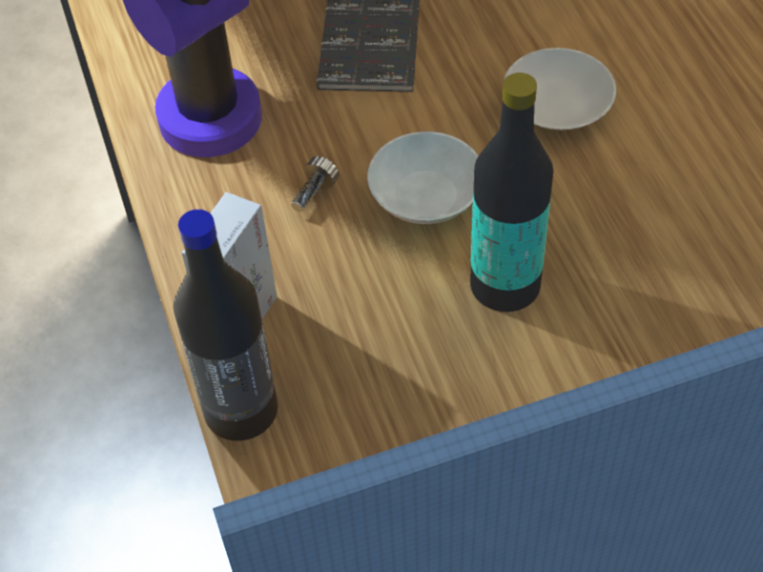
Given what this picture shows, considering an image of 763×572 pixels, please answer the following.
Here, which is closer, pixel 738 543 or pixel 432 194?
pixel 738 543

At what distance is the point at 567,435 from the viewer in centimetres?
82.3

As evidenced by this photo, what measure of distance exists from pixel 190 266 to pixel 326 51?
1.880 feet

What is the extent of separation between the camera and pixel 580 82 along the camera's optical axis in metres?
1.557

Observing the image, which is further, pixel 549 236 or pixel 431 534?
pixel 549 236

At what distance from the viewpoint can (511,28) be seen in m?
1.624

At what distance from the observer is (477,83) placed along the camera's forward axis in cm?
157.0

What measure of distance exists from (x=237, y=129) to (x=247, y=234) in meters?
0.270

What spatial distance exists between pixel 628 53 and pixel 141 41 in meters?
0.607

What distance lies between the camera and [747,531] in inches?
42.72

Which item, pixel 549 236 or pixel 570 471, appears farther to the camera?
pixel 549 236

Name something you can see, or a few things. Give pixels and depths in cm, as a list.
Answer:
- bowl (423, 176): 148.0 cm

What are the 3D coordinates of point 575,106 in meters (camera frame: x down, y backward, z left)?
(-0.213, -1.536, -0.230)

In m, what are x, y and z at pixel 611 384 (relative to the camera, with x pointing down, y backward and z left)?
(0.063, -0.822, -0.146)

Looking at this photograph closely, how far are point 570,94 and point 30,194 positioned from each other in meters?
1.161

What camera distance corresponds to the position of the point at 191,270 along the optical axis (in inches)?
43.50

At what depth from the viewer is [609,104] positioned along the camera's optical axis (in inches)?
59.26

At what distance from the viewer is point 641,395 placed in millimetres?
817
